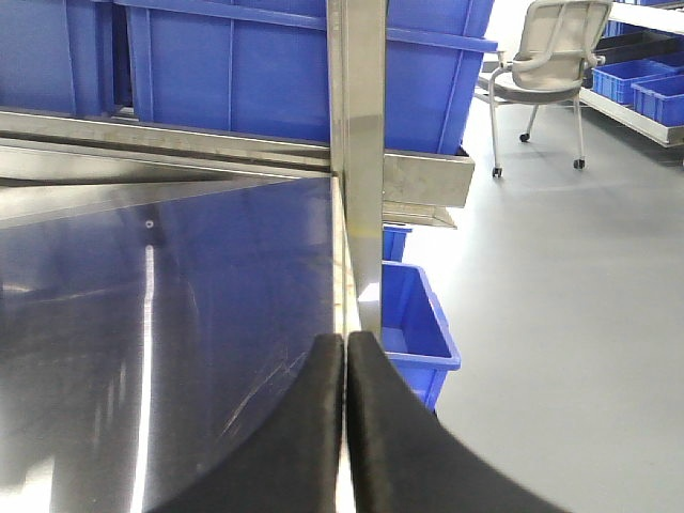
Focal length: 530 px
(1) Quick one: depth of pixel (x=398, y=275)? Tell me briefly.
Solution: 1.29 m.
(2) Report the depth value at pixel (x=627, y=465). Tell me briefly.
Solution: Looks like 1.21 m.
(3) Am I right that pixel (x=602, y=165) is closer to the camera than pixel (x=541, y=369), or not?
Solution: No
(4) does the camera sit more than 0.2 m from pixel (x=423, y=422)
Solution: No
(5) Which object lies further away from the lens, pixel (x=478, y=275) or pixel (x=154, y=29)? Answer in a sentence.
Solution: My answer is pixel (x=478, y=275).
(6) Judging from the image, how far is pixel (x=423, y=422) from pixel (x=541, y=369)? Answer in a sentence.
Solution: They're about 1.56 m apart.
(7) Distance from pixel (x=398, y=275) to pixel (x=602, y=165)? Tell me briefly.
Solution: 2.16 m
